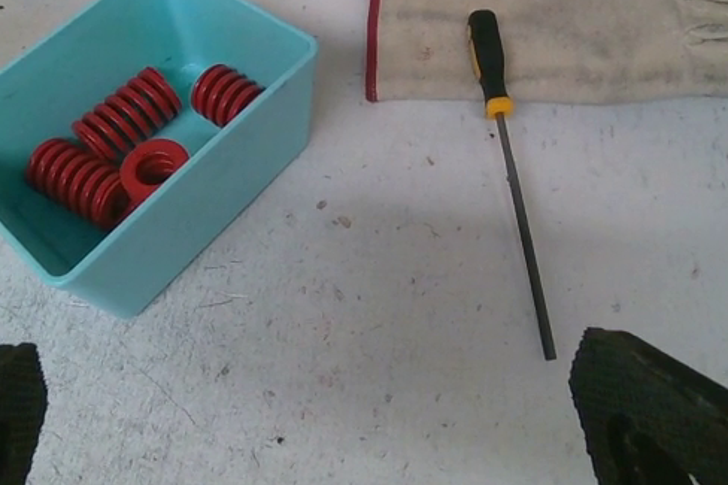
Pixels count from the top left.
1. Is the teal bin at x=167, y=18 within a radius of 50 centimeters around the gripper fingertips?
yes
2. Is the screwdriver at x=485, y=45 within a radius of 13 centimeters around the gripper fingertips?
no
